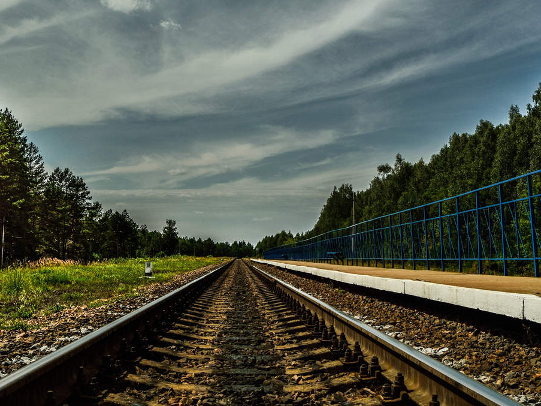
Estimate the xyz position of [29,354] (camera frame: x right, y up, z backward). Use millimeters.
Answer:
(-2364, -1479, -4619)

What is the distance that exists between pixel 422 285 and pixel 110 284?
10.6 metres

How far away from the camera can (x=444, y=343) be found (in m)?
5.61

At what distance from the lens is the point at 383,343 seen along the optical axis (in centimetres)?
386

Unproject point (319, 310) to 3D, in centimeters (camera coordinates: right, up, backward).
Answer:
(73, -161, -718)

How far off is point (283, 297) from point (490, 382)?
7122 mm

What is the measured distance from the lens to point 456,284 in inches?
280

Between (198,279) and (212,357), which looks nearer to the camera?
(212,357)

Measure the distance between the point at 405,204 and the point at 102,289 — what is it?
68.9m

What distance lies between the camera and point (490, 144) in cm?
6414

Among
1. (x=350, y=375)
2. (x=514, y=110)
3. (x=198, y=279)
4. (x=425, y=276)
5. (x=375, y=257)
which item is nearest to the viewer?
(x=350, y=375)

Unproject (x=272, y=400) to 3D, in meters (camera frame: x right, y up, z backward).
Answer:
(0.01, -1.30, -3.18)

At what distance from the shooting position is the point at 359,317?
757cm

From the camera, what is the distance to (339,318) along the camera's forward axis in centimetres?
567

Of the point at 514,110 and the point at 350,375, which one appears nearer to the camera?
the point at 350,375

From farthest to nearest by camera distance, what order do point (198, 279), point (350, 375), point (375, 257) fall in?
point (375, 257)
point (198, 279)
point (350, 375)

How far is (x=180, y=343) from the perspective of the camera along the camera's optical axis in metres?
5.30

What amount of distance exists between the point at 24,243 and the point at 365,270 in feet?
184

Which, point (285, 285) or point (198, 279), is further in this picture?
point (198, 279)

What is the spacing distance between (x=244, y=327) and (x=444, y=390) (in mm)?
4318

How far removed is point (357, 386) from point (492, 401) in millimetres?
1304

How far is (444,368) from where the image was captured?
9.47 feet

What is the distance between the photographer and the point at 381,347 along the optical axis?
3.97m
